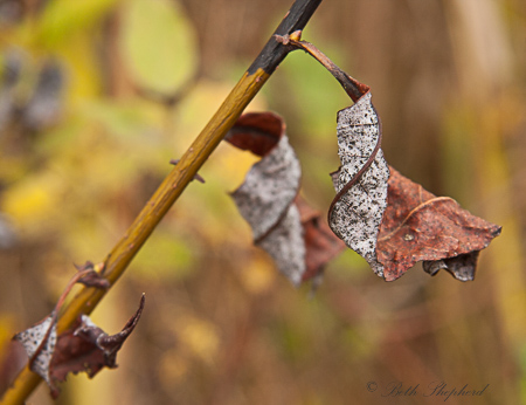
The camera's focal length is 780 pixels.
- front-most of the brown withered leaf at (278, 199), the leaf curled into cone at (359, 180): leaf curled into cone
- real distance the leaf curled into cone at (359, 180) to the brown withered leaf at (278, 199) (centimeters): 3.9
